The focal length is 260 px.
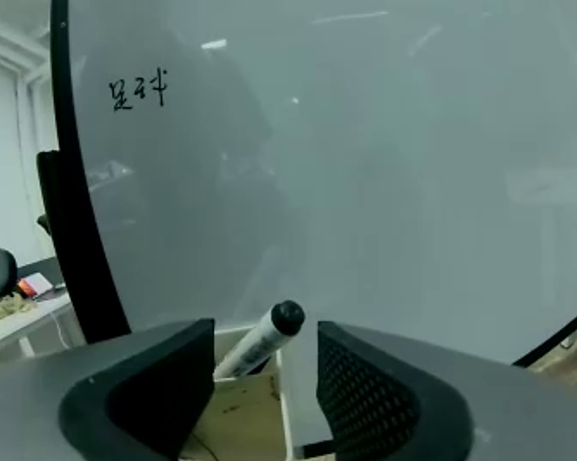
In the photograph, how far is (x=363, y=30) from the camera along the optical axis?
0.533 feet

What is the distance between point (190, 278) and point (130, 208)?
69 millimetres

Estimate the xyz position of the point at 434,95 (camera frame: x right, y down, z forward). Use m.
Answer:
(0.116, -0.101, 0.176)

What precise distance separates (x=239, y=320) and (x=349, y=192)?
0.123 m

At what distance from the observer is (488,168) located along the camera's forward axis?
18.9 centimetres

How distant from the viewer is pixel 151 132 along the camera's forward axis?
162 millimetres

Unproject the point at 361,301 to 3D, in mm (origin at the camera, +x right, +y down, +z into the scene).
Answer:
(56, 54, 196)

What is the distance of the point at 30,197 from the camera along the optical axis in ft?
5.461

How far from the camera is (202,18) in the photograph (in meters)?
0.150

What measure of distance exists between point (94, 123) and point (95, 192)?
54 mm

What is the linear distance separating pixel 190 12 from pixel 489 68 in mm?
255

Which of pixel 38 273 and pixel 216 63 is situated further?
pixel 38 273

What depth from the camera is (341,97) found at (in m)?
0.170

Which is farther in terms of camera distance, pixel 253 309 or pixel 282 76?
pixel 253 309

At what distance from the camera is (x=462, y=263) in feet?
0.656

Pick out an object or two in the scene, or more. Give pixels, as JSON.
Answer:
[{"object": "whiteboard marker", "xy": [258, 346]}]

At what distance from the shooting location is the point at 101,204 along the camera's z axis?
0.166 metres

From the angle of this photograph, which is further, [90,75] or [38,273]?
[38,273]
